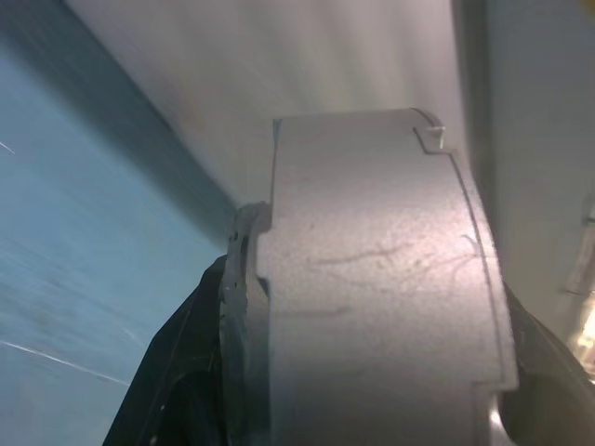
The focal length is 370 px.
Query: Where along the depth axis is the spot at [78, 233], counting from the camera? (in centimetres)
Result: 24.4 centimetres from the camera.
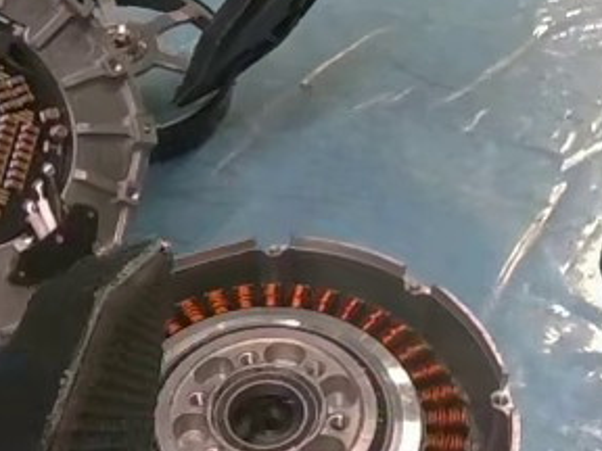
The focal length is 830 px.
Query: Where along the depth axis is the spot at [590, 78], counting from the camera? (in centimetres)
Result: 31.6 centimetres from the camera.
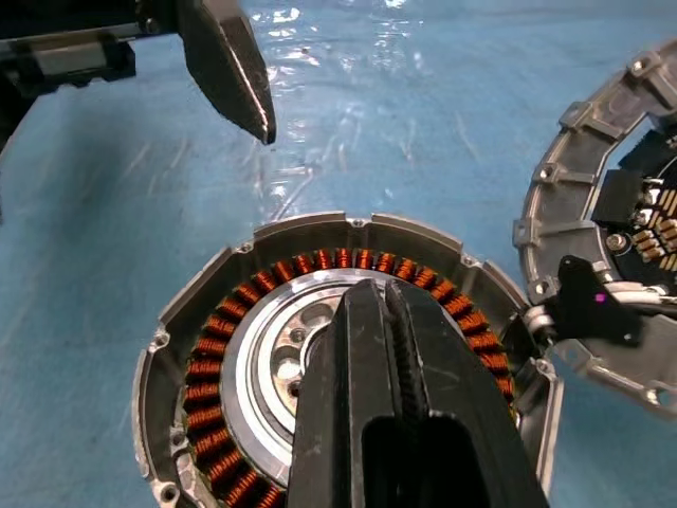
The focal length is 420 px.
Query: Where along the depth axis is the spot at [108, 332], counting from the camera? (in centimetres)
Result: 13.8 centimetres from the camera.
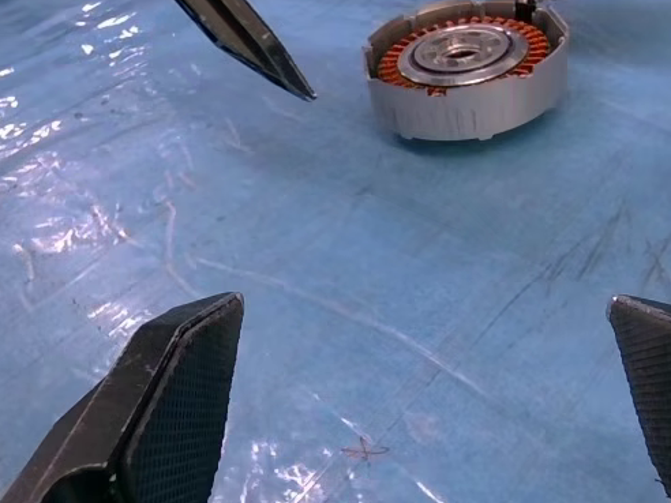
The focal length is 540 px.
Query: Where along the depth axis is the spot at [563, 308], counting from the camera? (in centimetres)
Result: 16.9 centimetres from the camera.
